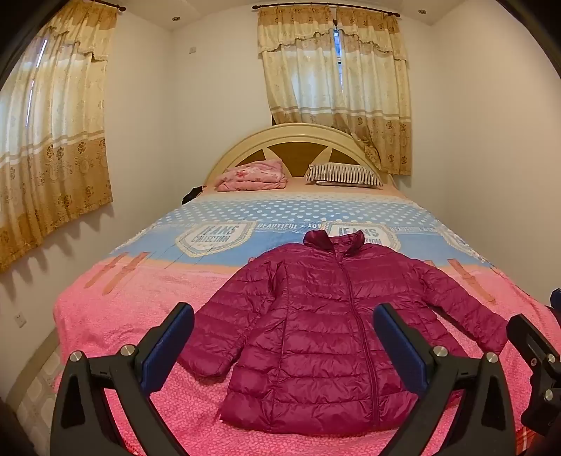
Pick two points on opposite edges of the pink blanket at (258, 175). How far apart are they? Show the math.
Physical size ~ 51.7 cm
Opposite edges: (217, 179), (283, 173)
Size in pixels = sqrt((283 - 217)**2 + (179 - 173)**2) = 66 px
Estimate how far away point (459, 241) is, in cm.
71.8
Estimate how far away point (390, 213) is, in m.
1.03
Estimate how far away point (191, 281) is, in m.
0.54
